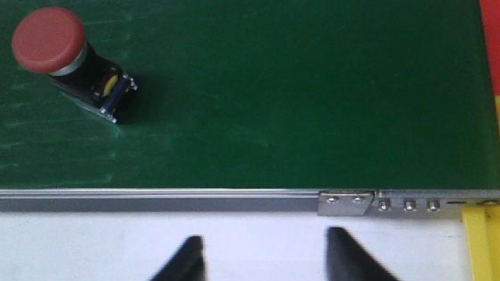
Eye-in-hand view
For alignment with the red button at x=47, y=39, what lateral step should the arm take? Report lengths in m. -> left by 0.109
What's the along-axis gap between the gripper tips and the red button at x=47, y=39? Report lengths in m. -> 0.125
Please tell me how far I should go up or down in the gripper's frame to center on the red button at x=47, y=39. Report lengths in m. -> up by 0.043
